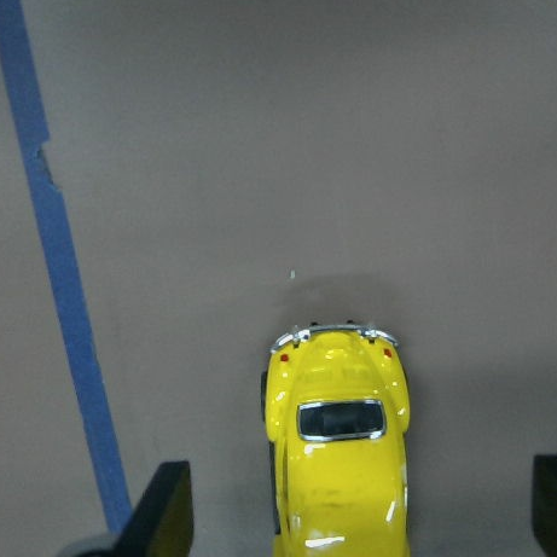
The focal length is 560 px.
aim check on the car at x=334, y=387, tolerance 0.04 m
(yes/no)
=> yes
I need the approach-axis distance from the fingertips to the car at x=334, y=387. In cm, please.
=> 1.3 cm
